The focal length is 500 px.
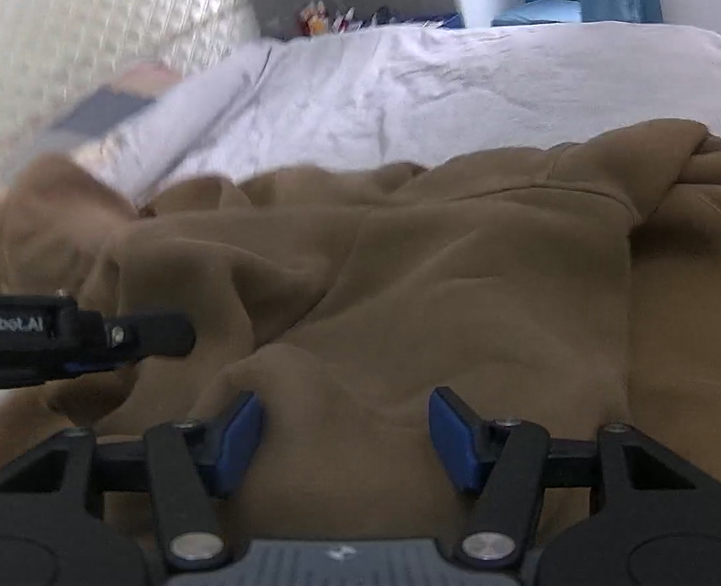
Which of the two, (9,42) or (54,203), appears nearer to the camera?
(54,203)

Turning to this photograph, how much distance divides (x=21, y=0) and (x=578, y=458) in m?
1.189

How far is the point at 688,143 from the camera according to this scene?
238mm

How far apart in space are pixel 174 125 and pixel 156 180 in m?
0.105

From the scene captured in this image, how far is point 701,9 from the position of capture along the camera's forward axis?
1565 mm

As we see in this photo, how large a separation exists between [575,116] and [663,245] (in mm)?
344

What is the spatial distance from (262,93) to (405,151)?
1.482 feet

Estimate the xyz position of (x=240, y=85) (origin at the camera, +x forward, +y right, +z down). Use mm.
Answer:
(859, -224, -390)

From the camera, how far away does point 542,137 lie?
0.507 meters

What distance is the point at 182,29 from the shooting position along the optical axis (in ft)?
3.553

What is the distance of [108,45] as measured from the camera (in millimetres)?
928

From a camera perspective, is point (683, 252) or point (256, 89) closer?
point (683, 252)

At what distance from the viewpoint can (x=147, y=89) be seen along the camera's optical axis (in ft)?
3.061

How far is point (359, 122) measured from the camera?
0.682m

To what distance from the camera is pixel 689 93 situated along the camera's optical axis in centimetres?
49.2

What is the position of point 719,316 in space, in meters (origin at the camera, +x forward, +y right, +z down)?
(0.209, 0.187, 0.012)

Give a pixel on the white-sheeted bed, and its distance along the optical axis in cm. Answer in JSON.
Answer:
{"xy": [471, 71], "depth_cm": 71.0}

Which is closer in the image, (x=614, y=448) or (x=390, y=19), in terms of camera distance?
(x=614, y=448)
